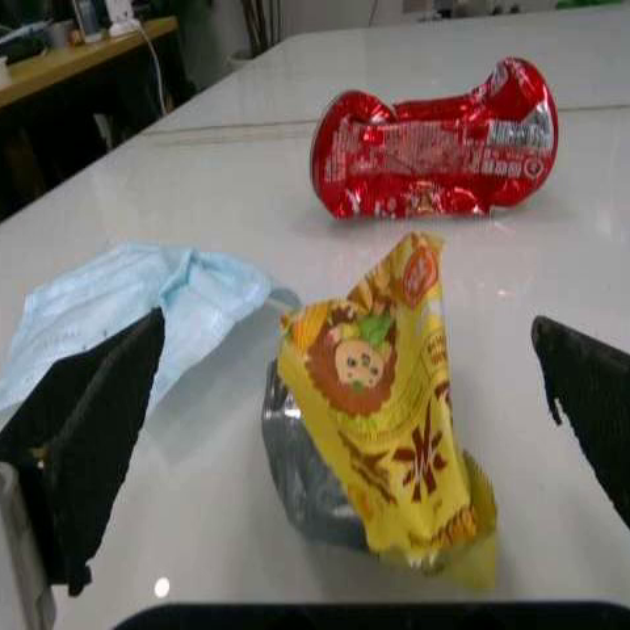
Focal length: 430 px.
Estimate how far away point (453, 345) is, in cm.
17.9
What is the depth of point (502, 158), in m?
0.225
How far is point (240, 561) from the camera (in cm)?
13.0
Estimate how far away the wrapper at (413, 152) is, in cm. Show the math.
Real size ~ 12.8 cm
Opposite edges: (311, 175), (557, 122)
Size in the image = sqrt((557 - 311)**2 + (175 - 122)**2) = 252 px
Distance from the camera = focal length * real size / size in the image = 430 * 12.8 / 252 = 21.8 cm
